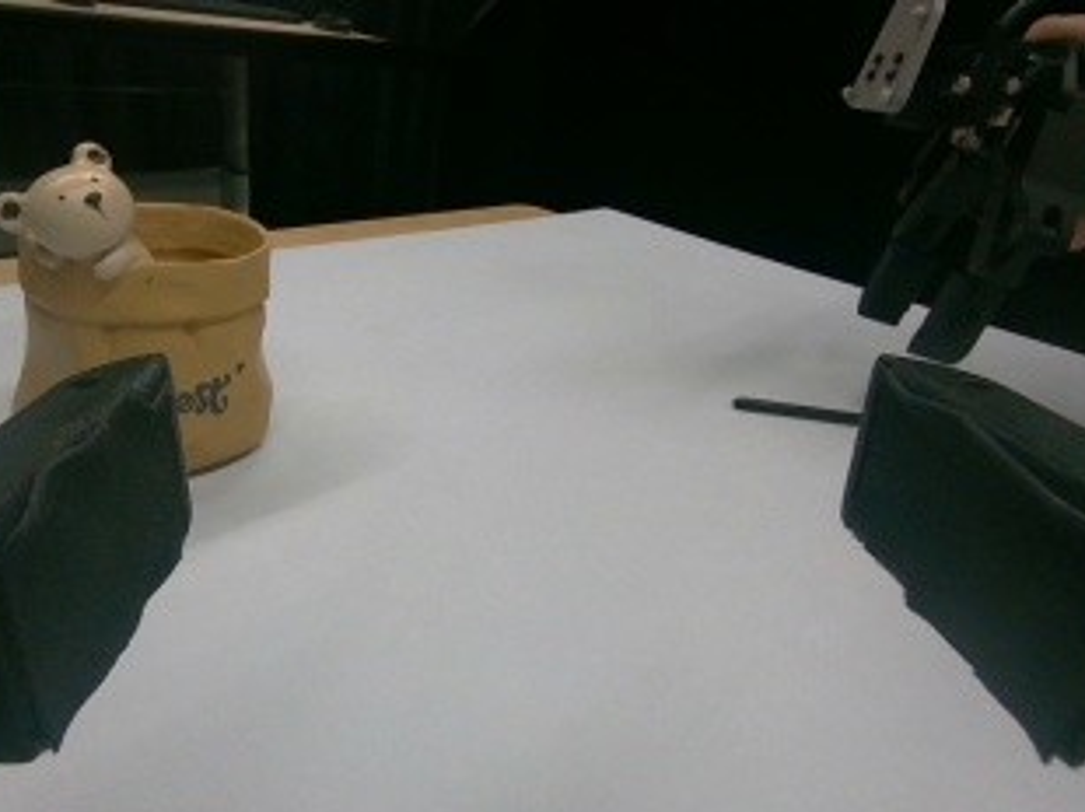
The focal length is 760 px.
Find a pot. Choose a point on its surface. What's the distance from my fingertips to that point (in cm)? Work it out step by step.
Where the fingertips would meet: pixel (532, 433), depth ≈ 11.2 cm
Pot: pixel (145, 323), depth ≈ 22.6 cm
Ahead = object depth - fingertip depth = 22.6 - 11.2 = 11.4 cm
Right of the fingertips ≈ -10.5 cm
Down from the fingertips ≈ -3.1 cm
Total distance = √(ahead² + right² + down²) = √(11.4² + (-10.5)² + (-3.1)²) = 15.8 cm
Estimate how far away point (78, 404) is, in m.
0.08
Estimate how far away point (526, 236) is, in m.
0.62
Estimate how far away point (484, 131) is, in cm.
149.1
